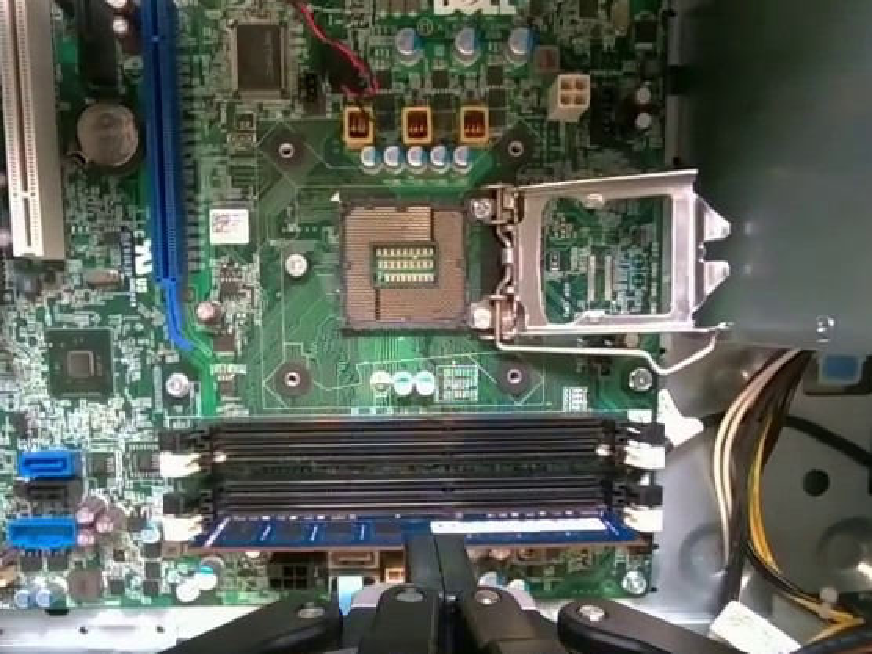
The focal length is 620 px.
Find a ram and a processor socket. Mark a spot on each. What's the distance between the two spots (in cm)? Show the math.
Ram: at (545, 530), depth ≈ 18.8 cm
Processor socket: at (403, 262), depth ≈ 20.4 cm
Offset across the image ≈ 9.5 cm
Depth offset = 20.4 − 18.8 = 1.6 cm
Total distance = √(offset across the image² + depth offset²) = √(9.5² + 1.6²) = 9.6 cm
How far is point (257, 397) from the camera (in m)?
0.21
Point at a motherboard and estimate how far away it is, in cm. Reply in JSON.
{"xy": [279, 314], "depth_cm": 20.6}
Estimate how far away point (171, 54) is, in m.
0.19
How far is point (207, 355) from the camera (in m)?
0.21
